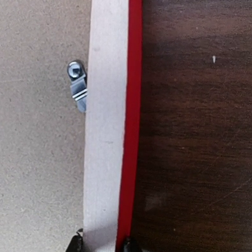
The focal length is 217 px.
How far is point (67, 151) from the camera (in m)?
0.101
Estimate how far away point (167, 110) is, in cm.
8.5
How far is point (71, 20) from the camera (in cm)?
9.5
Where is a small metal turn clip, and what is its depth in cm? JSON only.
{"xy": [78, 87], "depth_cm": 9.2}
